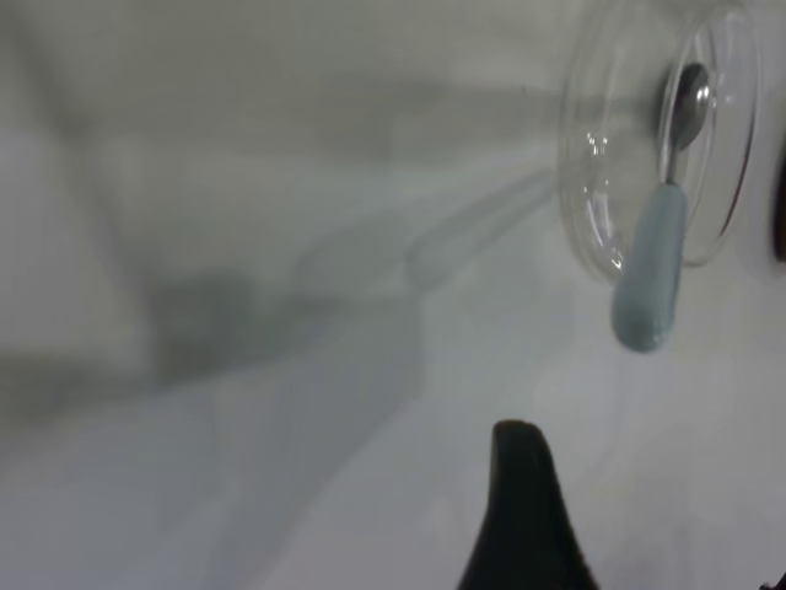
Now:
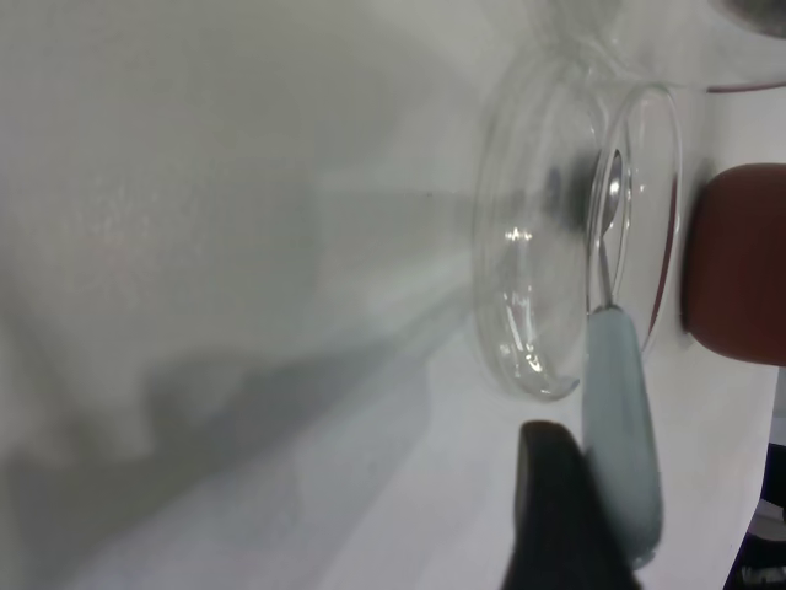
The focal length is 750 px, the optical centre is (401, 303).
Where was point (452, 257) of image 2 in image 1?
[540, 144]
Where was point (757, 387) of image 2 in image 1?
out of view
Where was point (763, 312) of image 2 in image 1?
out of view
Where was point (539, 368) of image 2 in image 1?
[615, 256]
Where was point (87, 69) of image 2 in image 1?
out of view
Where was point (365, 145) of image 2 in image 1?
[472, 42]
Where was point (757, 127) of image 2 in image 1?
out of view
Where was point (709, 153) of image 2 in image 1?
out of view
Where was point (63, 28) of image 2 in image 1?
out of view
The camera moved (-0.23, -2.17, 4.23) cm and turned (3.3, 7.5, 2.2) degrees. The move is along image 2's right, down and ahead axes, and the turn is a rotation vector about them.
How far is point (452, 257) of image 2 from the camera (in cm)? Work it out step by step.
Same point in image 1: (540, 144)
Lens distortion: small
Without the rotation = (540, 144) rotated by (-3.3, -7.5, -2.2) degrees = (434, 187)
Parallax in y = 187 - 257 = -70 px
Pixels from centre = 187 - 303 = -116 px
Depth = (focal length · move down - pixels from centre · move ahead) / parallax = (750 · (-2.17) - (-116) · 4.23) / (-70) = (-1627.5 - (-490.68)) / (-70) = -1136.82 / (-70) = 16.2 cm
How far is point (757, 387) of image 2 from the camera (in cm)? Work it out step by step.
Same point in image 1: out of view, so can't triangulate
Depth ≈ 63.2 cm
